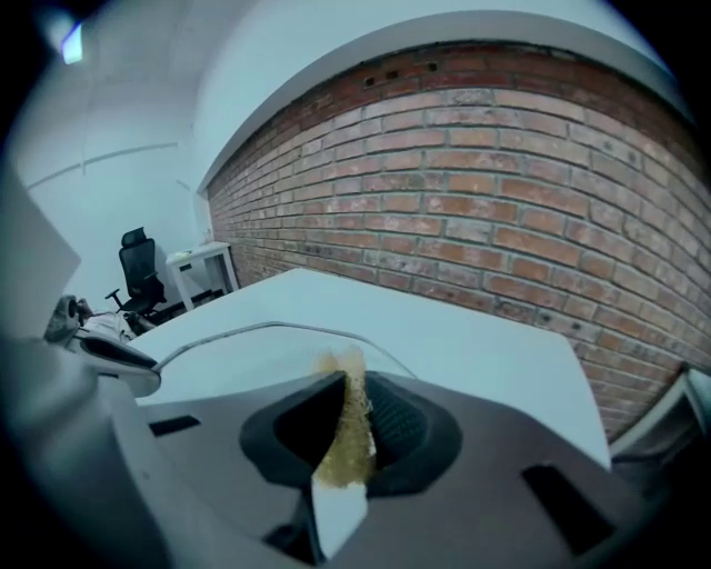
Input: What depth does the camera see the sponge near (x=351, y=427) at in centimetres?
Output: 9.3
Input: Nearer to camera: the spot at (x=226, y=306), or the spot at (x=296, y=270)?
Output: spot at (x=226, y=306)
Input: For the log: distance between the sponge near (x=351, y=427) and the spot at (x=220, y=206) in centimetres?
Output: 196.9
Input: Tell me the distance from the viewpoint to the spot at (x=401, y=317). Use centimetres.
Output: 31.9
